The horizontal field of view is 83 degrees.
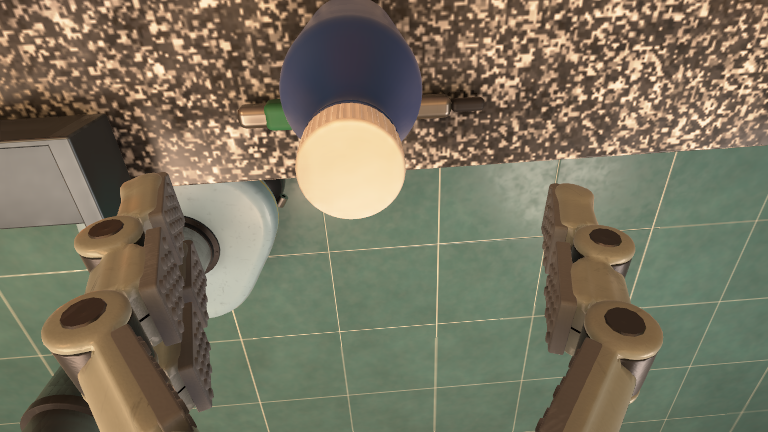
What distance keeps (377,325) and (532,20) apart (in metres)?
1.49

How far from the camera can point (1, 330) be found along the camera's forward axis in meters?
1.58

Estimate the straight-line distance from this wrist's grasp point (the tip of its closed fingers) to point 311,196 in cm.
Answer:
2.5

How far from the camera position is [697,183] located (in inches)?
56.88

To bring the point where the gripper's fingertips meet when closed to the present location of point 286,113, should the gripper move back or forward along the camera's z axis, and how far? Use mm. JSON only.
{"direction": "forward", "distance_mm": 44}

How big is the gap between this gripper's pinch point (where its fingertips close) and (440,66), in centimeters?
21.7

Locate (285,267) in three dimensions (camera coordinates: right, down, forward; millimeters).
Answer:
(-344, 180, 1513)

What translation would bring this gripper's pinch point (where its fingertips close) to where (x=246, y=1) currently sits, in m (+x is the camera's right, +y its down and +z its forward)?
(-0.088, -0.147, 0.149)

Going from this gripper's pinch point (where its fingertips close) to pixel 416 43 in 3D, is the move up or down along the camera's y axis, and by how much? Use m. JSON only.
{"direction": "up", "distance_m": 0.126}

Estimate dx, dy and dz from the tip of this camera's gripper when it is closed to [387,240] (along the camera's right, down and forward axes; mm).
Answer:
(17, 83, 1337)

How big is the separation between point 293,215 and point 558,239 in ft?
4.37

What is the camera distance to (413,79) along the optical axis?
0.602 ft

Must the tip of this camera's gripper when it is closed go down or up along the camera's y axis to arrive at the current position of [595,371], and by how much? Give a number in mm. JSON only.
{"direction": "down", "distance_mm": 29}

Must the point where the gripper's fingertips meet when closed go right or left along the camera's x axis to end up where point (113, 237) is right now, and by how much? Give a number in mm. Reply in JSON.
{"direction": "left", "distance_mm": 59}

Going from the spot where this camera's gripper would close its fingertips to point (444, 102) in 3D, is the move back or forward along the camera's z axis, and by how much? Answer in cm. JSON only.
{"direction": "forward", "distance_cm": 17.4}

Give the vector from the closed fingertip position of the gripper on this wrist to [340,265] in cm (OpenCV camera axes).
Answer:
(-14.8, 17.4, 137.8)

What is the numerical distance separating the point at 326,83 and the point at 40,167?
1.006ft

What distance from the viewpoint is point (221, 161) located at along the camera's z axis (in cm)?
35.2

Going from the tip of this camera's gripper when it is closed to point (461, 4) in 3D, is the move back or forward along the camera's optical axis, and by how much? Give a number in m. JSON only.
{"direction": "forward", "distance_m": 0.159}

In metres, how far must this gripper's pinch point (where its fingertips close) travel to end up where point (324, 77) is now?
0.06
